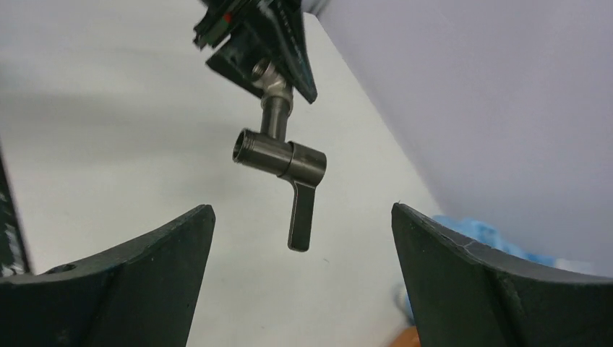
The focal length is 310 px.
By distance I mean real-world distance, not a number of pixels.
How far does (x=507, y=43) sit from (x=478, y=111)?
0.135 meters

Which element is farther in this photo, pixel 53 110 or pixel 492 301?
pixel 53 110

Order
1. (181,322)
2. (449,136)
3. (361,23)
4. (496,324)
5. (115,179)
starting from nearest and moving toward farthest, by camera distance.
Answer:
1. (496,324)
2. (181,322)
3. (115,179)
4. (449,136)
5. (361,23)

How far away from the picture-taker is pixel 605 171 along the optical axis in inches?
20.91

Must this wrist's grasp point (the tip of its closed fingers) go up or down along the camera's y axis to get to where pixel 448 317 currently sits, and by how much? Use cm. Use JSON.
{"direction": "down", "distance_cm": 2.5}

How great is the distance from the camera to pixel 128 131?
381 millimetres

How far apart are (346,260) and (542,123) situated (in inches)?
17.87

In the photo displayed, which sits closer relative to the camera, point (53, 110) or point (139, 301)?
point (139, 301)

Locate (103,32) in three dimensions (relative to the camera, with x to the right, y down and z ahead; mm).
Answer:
(-284, -200, 436)

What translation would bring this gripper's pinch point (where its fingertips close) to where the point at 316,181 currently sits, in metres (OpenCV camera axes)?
(0.010, -0.012, 0.076)

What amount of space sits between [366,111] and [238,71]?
0.547 meters

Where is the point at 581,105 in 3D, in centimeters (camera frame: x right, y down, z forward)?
(47.8, -12.0, 53.6)

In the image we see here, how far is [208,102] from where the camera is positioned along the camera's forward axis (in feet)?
1.575

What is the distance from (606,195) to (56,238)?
2.596 ft

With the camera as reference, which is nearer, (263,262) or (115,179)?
(115,179)

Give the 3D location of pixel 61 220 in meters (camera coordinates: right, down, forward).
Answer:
(-0.233, 0.043, 0.295)

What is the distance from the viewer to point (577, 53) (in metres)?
0.529

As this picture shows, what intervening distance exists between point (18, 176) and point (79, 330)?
0.325 m

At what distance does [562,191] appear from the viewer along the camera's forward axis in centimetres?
57.6

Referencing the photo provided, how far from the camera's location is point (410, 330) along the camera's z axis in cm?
45.6

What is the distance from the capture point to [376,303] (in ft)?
1.517

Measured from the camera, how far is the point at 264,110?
23.9 cm

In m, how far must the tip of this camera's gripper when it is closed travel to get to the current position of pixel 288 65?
0.136

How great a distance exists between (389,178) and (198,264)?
57.8 centimetres

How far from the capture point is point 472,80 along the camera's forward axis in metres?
0.645

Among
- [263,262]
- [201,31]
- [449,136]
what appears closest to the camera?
[201,31]

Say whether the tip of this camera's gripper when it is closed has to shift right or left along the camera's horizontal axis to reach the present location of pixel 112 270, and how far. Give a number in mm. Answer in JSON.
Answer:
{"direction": "left", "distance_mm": 44}
